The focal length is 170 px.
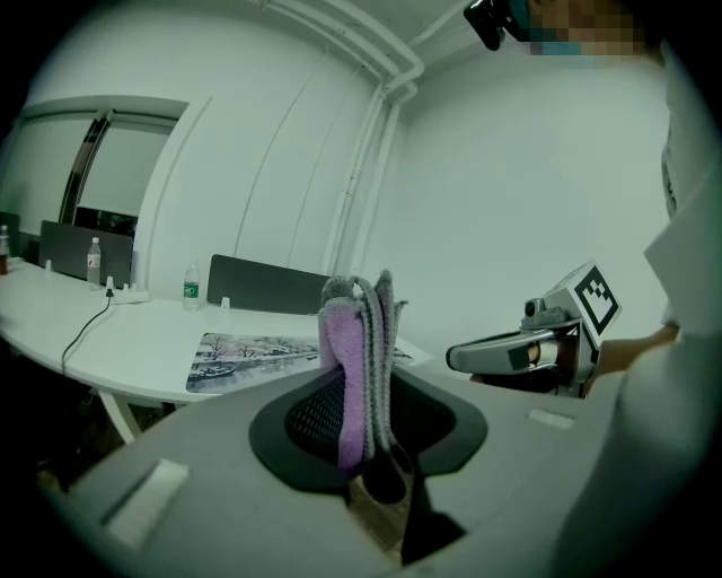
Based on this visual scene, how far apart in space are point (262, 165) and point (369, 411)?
1.144 m

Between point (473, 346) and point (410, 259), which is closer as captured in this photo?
point (473, 346)

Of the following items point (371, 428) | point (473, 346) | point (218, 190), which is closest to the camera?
point (371, 428)

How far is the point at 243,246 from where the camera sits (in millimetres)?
796

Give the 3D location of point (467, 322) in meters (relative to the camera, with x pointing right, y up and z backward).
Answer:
(0.530, -0.191, -0.782)

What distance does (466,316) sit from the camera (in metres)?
0.792

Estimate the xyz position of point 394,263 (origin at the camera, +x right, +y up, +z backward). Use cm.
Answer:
(21.0, 14.7, -115.4)

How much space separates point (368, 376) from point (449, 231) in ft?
3.388

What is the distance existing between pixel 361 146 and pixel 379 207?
1.552 ft

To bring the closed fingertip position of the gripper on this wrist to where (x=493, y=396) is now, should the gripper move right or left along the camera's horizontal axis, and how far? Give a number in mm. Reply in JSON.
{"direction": "right", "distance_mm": 47}

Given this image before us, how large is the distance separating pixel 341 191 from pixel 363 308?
1128 mm

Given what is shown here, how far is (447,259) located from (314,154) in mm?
1041

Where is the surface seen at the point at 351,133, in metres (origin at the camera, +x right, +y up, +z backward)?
(-0.090, 1.106, -1.003)

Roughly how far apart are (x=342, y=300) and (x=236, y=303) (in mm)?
880

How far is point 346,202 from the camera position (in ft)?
3.421

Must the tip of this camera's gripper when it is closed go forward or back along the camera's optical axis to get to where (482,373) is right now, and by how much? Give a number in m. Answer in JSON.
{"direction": "forward", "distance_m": 0.025}

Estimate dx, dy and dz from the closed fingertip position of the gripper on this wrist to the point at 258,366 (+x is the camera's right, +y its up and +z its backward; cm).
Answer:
(-30.6, -17.9, -30.5)

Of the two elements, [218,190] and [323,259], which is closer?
[218,190]

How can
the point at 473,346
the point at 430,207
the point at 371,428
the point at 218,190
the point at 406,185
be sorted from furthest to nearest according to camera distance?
the point at 406,185 > the point at 430,207 > the point at 218,190 > the point at 473,346 > the point at 371,428

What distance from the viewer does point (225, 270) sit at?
0.670m

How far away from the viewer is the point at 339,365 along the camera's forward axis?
0.333 feet

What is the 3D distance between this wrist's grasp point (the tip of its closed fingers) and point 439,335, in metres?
0.883

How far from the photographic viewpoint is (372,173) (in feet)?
3.840

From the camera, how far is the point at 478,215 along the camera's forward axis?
2.635 ft

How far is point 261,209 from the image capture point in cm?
81.1

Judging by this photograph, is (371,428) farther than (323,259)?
No

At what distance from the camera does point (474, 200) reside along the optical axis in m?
0.826
